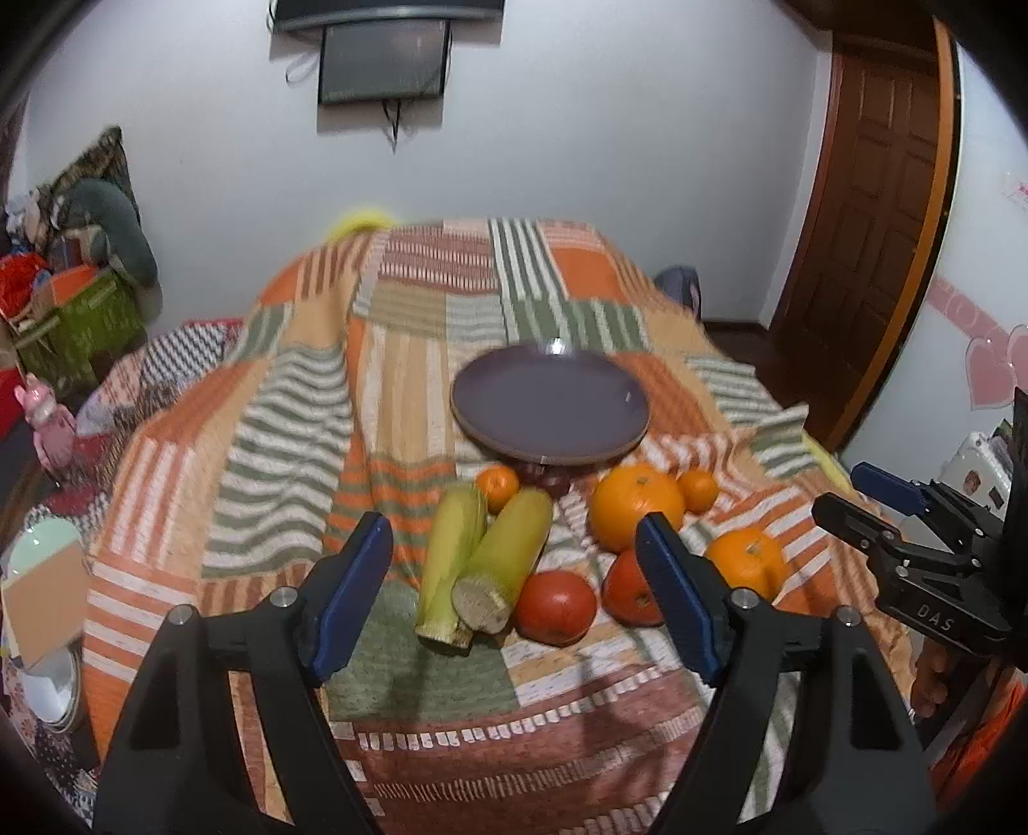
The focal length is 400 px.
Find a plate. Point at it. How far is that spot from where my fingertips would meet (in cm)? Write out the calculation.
Where the fingertips would meet: at (515, 517), depth: about 13.1 cm
Plate: at (549, 402), depth: about 38.6 cm
Ahead = object depth - fingertip depth = 38.6 - 13.1 = 25.5 cm
Right of the fingertips: about 3.3 cm
Down from the fingertips: about -4.7 cm
Distance = sqrt(ahead^2 + right^2 + down^2) = sqrt(25.5^2 + 3.3^2 + (-4.7)^2) = 26.1 cm
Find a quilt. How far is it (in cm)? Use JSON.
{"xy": [270, 412], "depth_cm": 32.3}
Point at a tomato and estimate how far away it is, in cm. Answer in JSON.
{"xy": [555, 607], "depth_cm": 19.1}
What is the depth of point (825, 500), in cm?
14.7
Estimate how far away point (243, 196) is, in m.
0.941
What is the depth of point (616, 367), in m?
0.426
